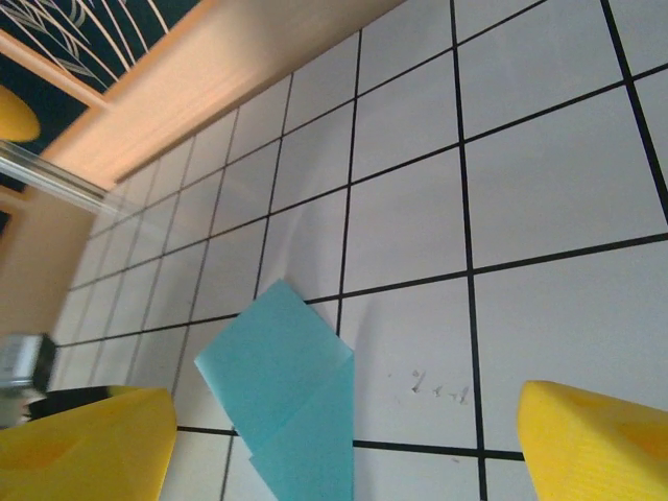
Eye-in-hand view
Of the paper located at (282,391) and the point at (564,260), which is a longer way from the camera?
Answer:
The paper located at (282,391).
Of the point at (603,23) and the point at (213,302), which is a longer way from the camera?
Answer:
The point at (213,302).
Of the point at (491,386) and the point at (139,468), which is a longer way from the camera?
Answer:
The point at (491,386).
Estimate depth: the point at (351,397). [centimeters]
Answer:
Approx. 27.0 centimeters.
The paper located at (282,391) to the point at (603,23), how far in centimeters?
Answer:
Approx. 32.5 centimeters.
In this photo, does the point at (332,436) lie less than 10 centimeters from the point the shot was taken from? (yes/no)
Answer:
No.
